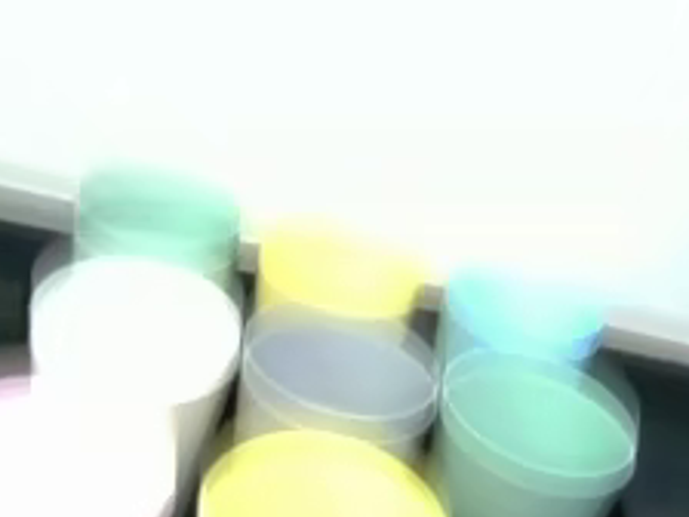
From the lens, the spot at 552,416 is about 0.40 meters away.
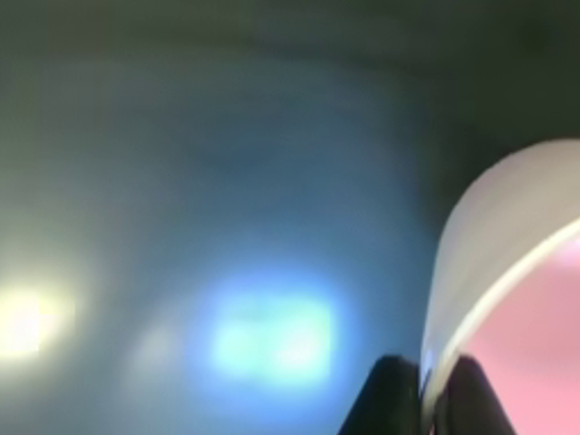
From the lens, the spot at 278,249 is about 0.19 meters away.
